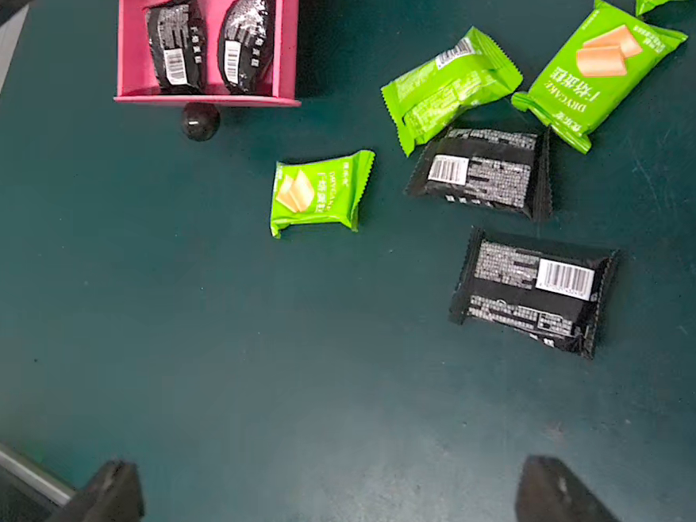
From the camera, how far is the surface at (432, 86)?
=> 34.6 cm
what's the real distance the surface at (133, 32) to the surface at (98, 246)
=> 19.1 cm
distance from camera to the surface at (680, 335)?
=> 28.4 cm
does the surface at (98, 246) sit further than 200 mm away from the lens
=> yes
